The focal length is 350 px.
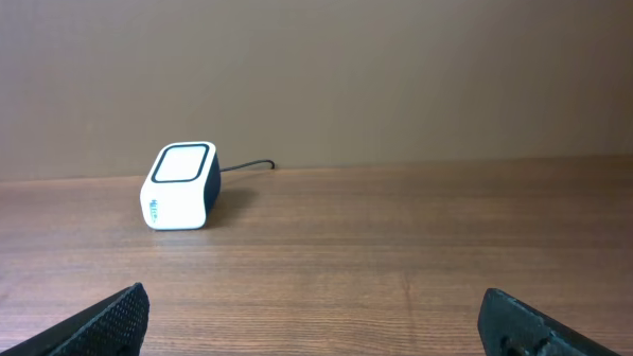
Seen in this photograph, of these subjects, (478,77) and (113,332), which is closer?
(113,332)

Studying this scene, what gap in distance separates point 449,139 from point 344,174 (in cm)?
19.2

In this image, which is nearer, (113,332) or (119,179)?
(113,332)

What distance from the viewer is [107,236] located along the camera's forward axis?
471 millimetres

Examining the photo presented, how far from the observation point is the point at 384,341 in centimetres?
29.4

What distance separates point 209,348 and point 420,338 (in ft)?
0.601

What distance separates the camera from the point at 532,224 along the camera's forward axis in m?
0.432

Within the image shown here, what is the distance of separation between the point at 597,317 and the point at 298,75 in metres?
0.478

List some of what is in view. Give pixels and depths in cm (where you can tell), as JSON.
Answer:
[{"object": "scanner", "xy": [181, 187], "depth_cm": 45.7}, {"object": "black cable", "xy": [247, 164]}]

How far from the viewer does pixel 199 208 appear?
459 mm

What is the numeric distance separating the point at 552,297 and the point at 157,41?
0.627 metres

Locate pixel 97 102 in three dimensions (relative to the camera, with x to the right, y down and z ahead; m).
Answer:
(-0.388, -0.134, 0.601)

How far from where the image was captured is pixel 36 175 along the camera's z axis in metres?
0.674

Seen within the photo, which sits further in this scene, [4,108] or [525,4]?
[4,108]

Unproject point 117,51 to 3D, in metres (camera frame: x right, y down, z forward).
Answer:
(-0.329, -0.209, 0.560)

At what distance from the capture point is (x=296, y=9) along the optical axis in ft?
1.700

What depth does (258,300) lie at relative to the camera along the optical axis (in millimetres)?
347

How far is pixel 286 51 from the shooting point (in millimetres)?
546
